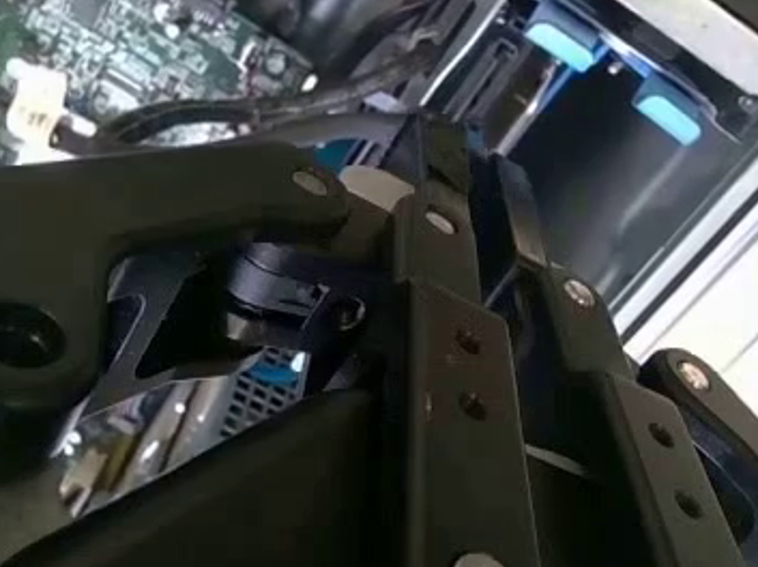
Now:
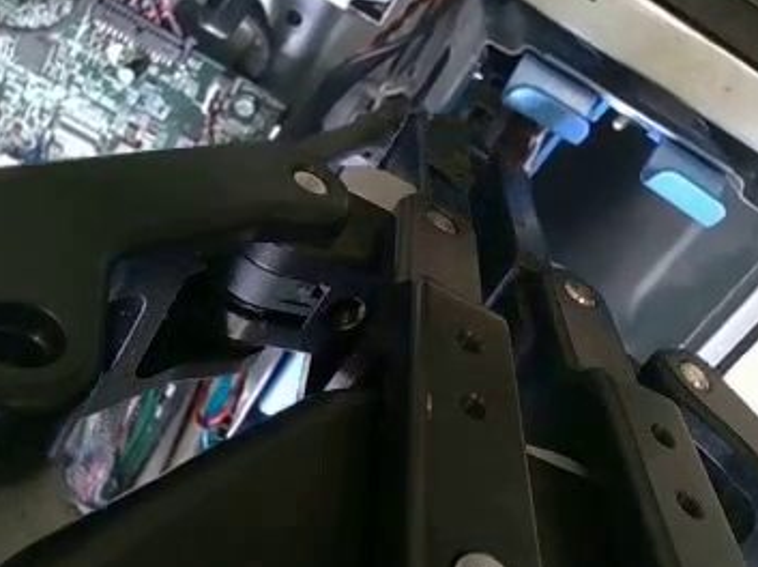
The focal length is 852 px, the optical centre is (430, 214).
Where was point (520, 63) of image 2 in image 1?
[539, 6]
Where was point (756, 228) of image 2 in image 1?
[726, 151]
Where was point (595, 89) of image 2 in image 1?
[599, 28]
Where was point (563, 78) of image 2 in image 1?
[573, 18]
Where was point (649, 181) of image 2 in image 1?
[640, 104]
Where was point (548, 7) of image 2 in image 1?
out of view
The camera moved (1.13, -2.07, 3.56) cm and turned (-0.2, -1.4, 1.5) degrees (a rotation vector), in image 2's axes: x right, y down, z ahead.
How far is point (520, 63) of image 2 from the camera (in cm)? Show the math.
In image 1: (539, 6)
Lens distortion: small
Without the rotation = (539, 6) rotated by (0.2, 1.4, -1.5) degrees = (555, -1)
Parallax in y = -1 - 63 = -64 px
Pixels from centre = -1 - 214 = -215 px
Depth = (focal length * move down - pixels from centre * move ahead) / parallax = (852 * (-2.07) - (-215) * 3.56) / (-64) = (-1763.64 - (-765.4)) / (-64) = -998.24 / (-64) = 15.6 cm
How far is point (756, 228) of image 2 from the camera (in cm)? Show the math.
In image 1: (726, 151)
Lens distortion: small
Without the rotation = (726, 151) rotated by (0.2, 1.4, -1.5) degrees = (748, 139)
Parallax in y = 139 - 228 = -89 px
Pixels from centre = 139 - 214 = -75 px
Depth = (focal length * move down - pixels from centre * move ahead) / parallax = (852 * (-2.07) - (-75) * 3.56) / (-89) = (-1763.64 - (-267)) / (-89) = -1496.64 / (-89) = 16.8 cm
